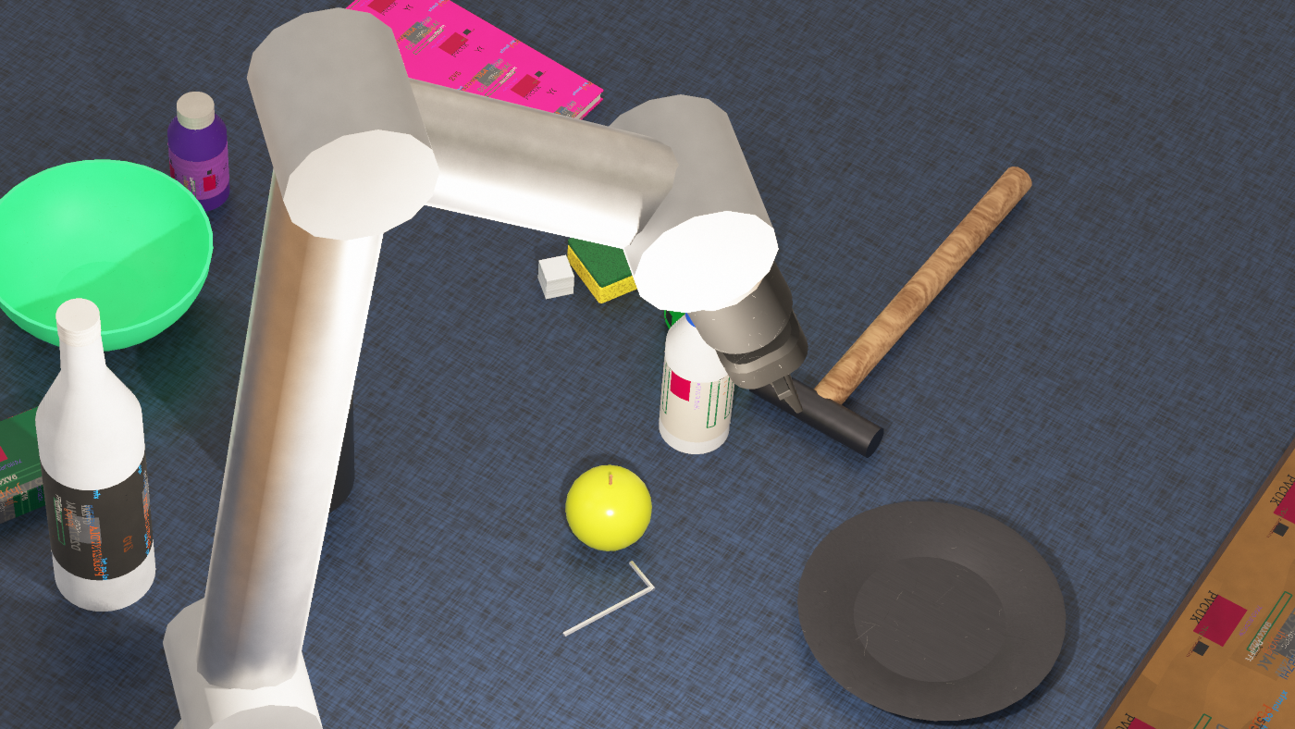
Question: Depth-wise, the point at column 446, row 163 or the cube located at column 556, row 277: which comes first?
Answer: point at column 446, row 163

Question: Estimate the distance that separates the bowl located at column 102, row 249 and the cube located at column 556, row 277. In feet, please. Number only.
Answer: 1.2

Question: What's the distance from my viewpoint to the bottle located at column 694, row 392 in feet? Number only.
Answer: 9.3

